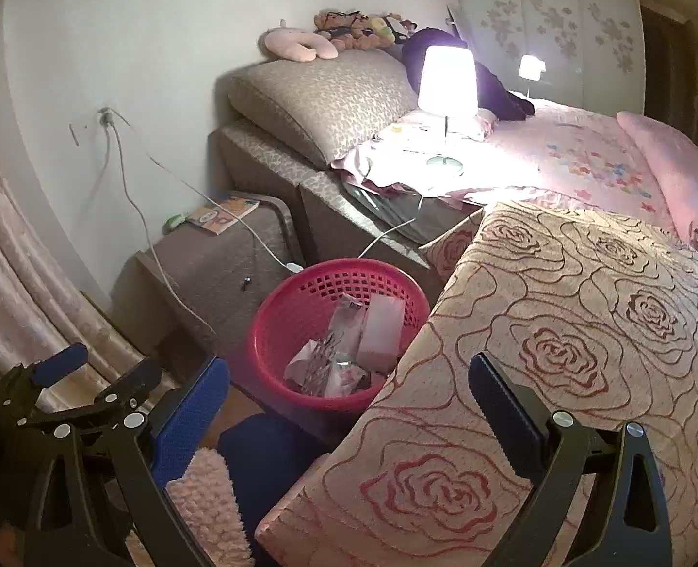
> The basket near <337, 340> is it farther from camera than the rose-patterned bedspread near <570, 345>? Format: JSON
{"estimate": true}
> Range to the bed near <594, 161>? (in mm) Format: JSON
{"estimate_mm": 728}
> The lit lamp near <446, 83> vs the spot at <262, 418>: is the first one farther from the camera? Format: JSON
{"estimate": true}
> Please compute the straight-line distance between the spot at <440, 477> and the lit lamp near <446, 83>. (in mm) Format: JSON
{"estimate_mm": 783}
> how about the spot at <285, 236>, is it farther than 2000 millimetres from the camera
Format: JSON
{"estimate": false}
